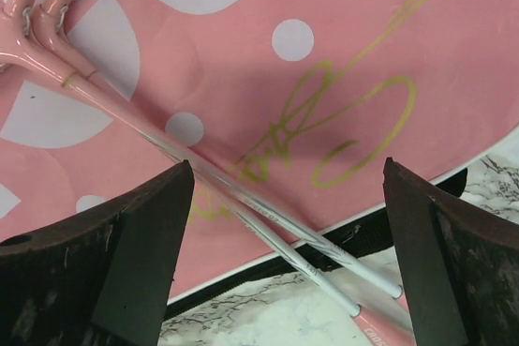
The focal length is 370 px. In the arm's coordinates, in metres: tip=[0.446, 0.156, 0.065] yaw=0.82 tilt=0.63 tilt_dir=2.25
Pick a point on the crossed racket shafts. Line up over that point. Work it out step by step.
Crossed racket shafts: at (262, 205)
Going straight down, the gripper lands at: (282, 146)
Gap right in the picture ≈ -0.011 m
Gap up in the picture ≈ -0.024 m
Picture right, in the arm's axes = (cos(yaw), sin(yaw)) = (cos(0.82), sin(0.82)) = (0.682, 0.731)
Picture up, in the arm's axes = (-sin(yaw), cos(yaw)) = (-0.731, 0.682)
Move = gap right · picture right + gap up · picture up = -0.011 · (0.682, 0.731) + (-0.024) · (-0.731, 0.682) = (0.010, -0.024) m
Goal = tip + move = (0.446, 0.156) + (0.010, -0.024) = (0.456, 0.132) m
Distance to move = √(0.010² + (-0.024)²) = 0.026 m
Lined up already (within 0.02 m)? 0.026 ≥ 0.02, so no
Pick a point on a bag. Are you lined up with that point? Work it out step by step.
Bag: at (375, 18)
Going straight down, the gripper lands at: (282, 146)
Gap right in the picture ≈ 0.042 m
Gap up in the picture ≈ 0.060 m
Picture right, in the arm's axes = (cos(yaw), sin(yaw)) = (cos(0.82), sin(0.82)) = (0.682, 0.731)
Picture up, in the arm's axes = (-sin(yaw), cos(yaw)) = (-0.731, 0.682)
Move = gap right · picture right + gap up · picture up = 0.042 · (0.682, 0.731) + 0.060 · (-0.731, 0.682) = (-0.015, 0.072) m
Goal = tip + move = (0.446, 0.156) + (-0.015, 0.072) = (0.431, 0.228) m
Distance to move = √((-0.015)² + 0.072²) = 0.074 m
Lined up (within 0.02 m)? 0.074 ≥ 0.02, so no
